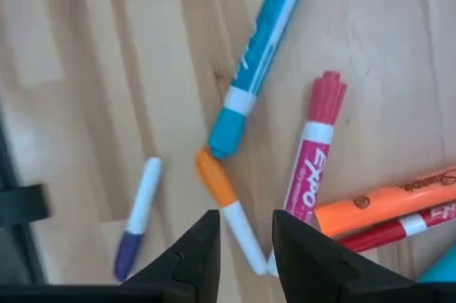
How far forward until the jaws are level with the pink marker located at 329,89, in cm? about 7.1 cm
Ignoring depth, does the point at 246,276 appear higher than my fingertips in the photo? no
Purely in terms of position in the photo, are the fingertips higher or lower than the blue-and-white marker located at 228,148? lower
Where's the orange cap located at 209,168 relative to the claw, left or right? left
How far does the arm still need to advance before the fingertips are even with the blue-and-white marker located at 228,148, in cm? about 6.9 cm
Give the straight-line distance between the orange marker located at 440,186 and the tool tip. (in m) about 0.119 m
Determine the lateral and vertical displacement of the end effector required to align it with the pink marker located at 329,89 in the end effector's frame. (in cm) right 5.0 cm / up 3.9 cm
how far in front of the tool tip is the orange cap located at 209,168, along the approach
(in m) about 0.074 m
